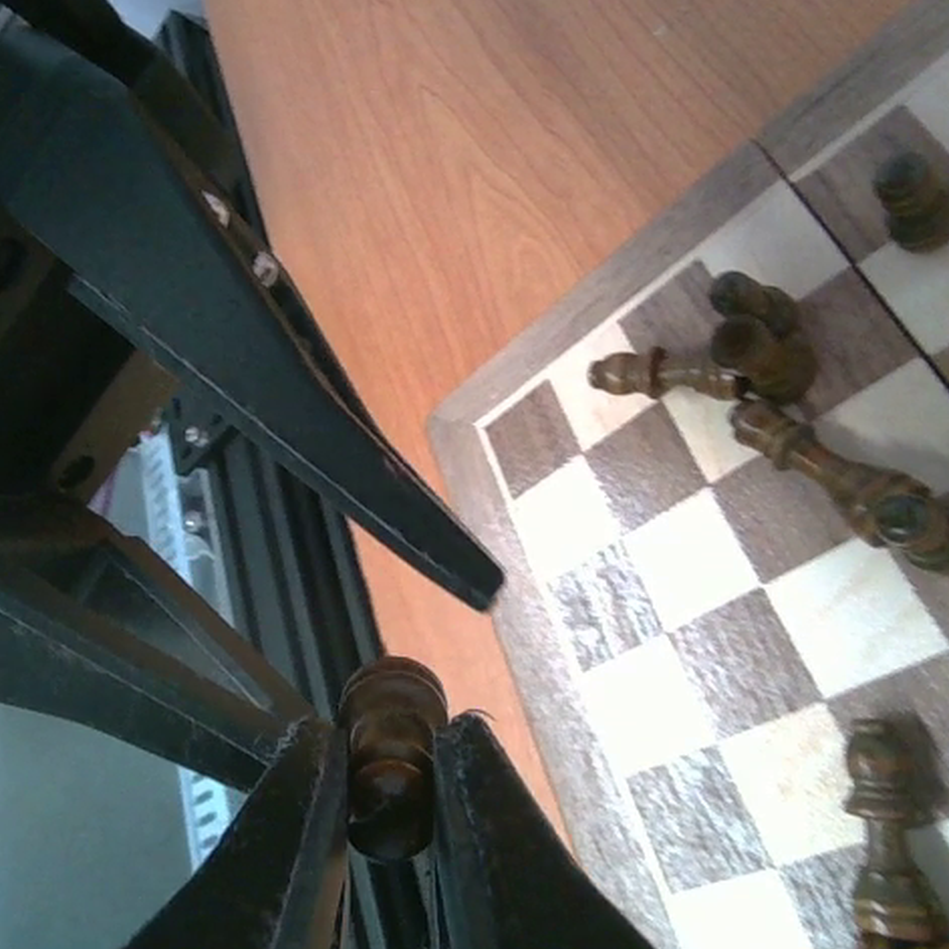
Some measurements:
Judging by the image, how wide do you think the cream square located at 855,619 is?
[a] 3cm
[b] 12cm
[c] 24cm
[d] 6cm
a
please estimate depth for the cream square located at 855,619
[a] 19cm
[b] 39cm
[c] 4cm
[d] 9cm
a
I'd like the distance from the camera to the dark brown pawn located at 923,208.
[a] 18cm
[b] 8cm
a
